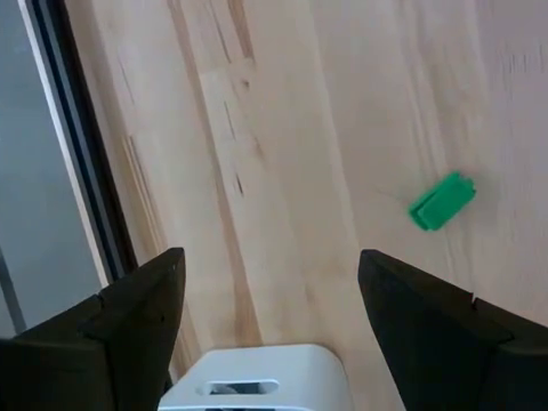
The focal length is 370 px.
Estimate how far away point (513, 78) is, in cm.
21.3
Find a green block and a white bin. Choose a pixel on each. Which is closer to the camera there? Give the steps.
Green block: pixel (437, 206), depth ≈ 22.0 cm
White bin: pixel (288, 377), depth ≈ 24.4 cm
Compare the depths: 22.0 < 24.4
Closer to the camera: green block
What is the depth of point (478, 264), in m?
0.238
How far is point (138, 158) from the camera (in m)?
0.295
